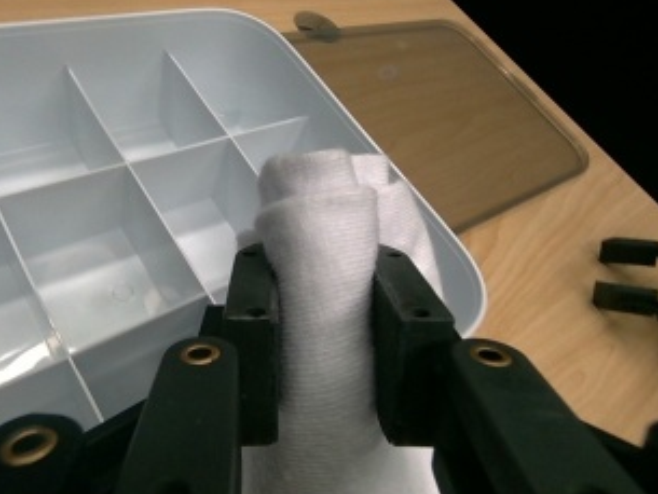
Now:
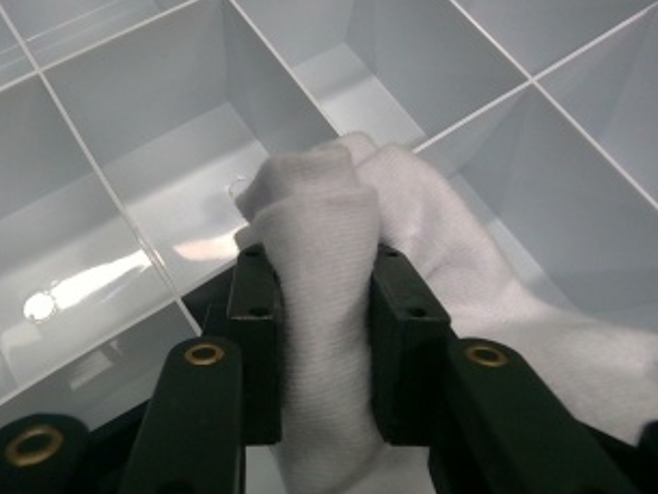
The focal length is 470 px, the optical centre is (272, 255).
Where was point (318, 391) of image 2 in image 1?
moved
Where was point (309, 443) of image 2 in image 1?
moved
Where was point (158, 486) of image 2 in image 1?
on the gripper
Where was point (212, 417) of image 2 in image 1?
on the gripper
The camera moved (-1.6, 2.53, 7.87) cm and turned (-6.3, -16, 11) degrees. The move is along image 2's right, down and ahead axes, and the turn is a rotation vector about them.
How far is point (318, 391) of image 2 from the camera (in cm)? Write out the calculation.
Same point in image 1: it moved, so can't triangulate
Depth ≈ 8.7 cm
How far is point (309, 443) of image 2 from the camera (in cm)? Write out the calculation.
Same point in image 1: it moved, so can't triangulate
Depth ≈ 8.9 cm
